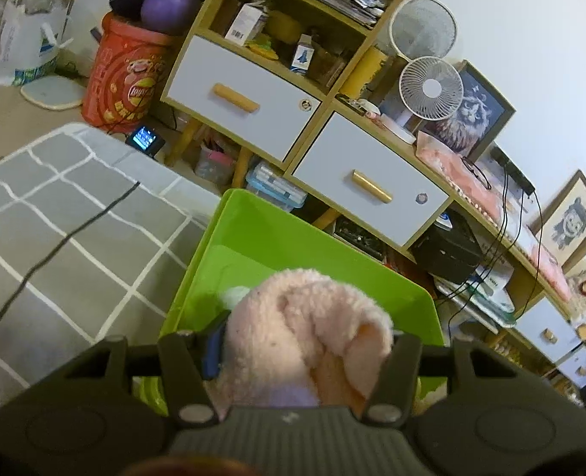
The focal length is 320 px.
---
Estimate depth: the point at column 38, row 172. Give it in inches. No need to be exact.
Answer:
9 in
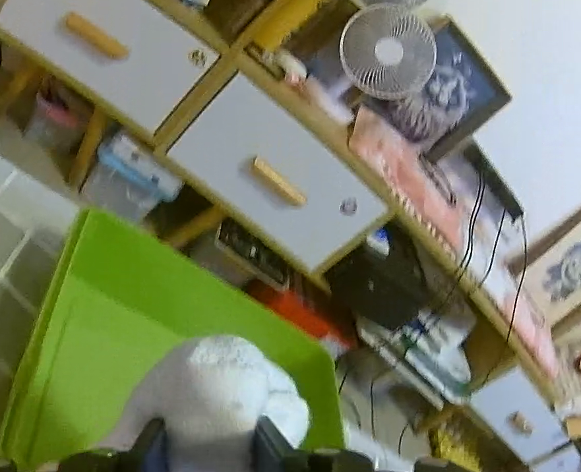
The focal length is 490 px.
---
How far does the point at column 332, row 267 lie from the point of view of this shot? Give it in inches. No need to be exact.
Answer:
38 in
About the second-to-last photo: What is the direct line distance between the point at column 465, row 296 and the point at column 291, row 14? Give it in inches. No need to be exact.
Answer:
39 in
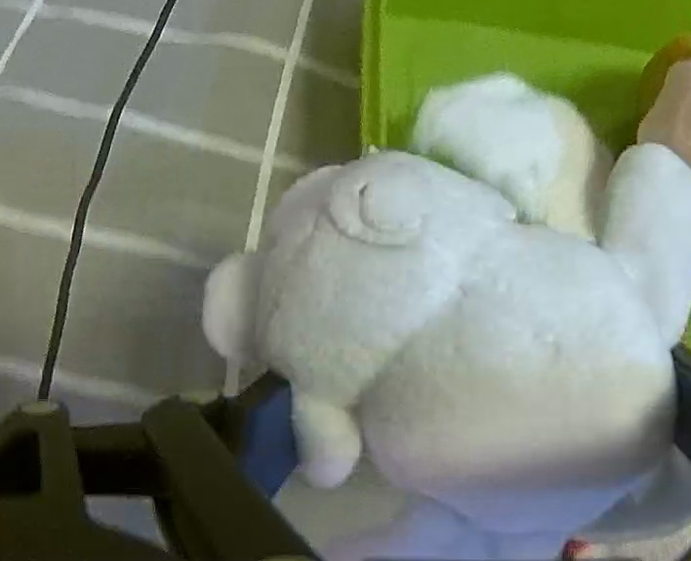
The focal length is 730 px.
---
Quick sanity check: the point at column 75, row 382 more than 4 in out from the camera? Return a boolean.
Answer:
true
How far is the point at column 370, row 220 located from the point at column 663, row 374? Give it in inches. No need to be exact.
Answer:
2 in
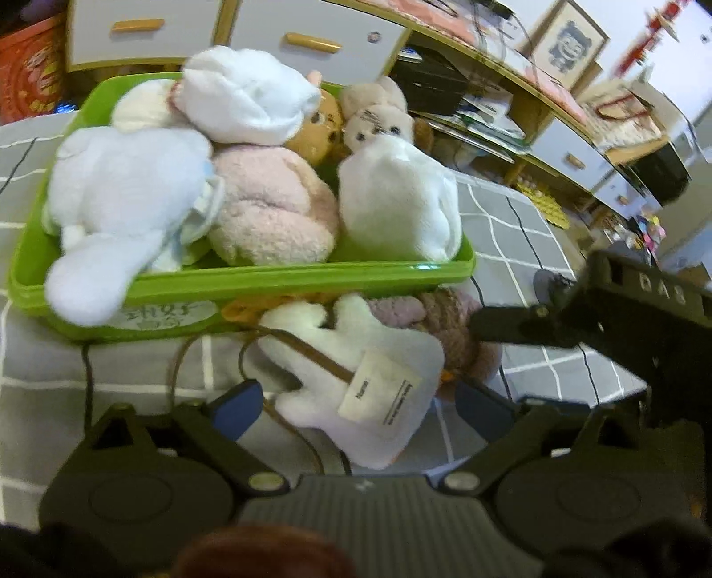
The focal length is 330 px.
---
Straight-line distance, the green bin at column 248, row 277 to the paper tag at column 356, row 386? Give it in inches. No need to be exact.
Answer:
3 in
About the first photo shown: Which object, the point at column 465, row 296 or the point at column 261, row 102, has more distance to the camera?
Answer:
the point at column 465, row 296
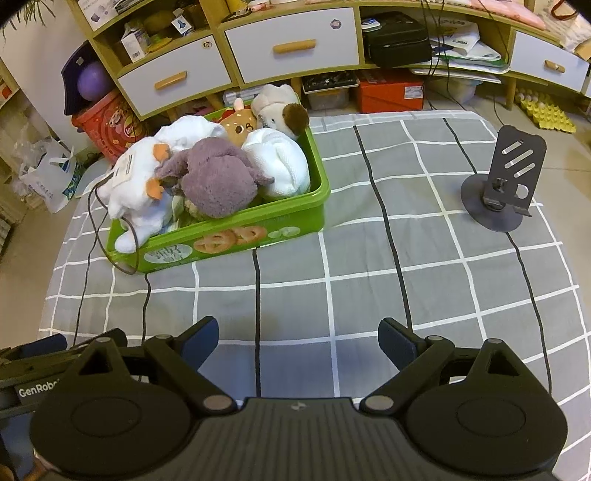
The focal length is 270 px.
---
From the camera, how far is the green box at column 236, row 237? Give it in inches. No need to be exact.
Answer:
11 in
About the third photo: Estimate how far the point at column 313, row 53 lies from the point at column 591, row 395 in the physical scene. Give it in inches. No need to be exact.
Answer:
10 in
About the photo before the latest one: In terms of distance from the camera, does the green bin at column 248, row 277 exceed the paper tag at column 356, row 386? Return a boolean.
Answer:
false
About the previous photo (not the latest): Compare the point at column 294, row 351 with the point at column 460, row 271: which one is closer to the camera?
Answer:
the point at column 294, row 351
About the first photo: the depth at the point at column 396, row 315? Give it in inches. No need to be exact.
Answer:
14 in
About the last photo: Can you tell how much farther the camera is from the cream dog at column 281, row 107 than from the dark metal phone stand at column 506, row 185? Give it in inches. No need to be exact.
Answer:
2 in
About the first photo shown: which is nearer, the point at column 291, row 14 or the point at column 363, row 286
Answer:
the point at column 363, row 286
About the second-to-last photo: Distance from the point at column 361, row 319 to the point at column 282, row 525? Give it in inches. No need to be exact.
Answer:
5 in
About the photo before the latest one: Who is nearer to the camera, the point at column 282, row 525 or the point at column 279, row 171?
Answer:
the point at column 282, row 525
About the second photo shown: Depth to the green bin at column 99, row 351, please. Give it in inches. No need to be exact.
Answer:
13 in
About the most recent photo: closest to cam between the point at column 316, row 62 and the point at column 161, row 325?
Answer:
the point at column 161, row 325
